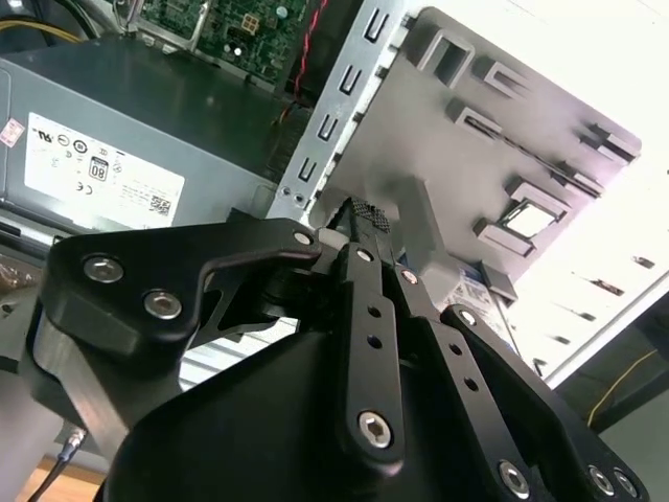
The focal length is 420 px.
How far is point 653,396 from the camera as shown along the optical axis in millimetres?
1705

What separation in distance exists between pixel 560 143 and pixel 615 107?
4.9cm

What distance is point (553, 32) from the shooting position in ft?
1.010

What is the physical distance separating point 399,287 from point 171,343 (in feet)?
0.230

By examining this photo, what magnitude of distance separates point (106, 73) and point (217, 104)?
2.48 inches

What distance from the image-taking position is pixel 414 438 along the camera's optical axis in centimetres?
7.6

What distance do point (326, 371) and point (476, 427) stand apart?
1.17 inches

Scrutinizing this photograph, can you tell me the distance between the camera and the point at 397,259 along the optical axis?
36.8 centimetres

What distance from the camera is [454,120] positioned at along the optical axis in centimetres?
31.9

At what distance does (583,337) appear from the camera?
0.468 m

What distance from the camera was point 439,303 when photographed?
264 millimetres

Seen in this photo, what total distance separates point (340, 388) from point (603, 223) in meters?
0.413

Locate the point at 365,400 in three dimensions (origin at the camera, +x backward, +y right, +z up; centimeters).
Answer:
(-7.0, 0.5, -2.6)

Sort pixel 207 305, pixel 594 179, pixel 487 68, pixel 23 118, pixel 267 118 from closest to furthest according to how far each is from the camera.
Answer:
pixel 207 305 < pixel 23 118 < pixel 267 118 < pixel 487 68 < pixel 594 179

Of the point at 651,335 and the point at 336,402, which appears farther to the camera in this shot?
the point at 651,335

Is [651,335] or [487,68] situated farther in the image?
[651,335]

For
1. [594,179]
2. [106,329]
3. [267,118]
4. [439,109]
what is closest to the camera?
[106,329]

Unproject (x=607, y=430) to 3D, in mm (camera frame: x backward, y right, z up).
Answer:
(-1835, 1233, -818)

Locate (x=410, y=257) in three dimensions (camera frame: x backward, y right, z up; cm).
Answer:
(-28.0, 5.2, -0.7)

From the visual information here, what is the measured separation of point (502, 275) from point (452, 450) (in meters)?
0.363

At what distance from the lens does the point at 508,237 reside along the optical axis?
15.18 inches

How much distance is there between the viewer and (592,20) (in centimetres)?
30.3

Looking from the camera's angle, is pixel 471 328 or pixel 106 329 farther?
pixel 471 328
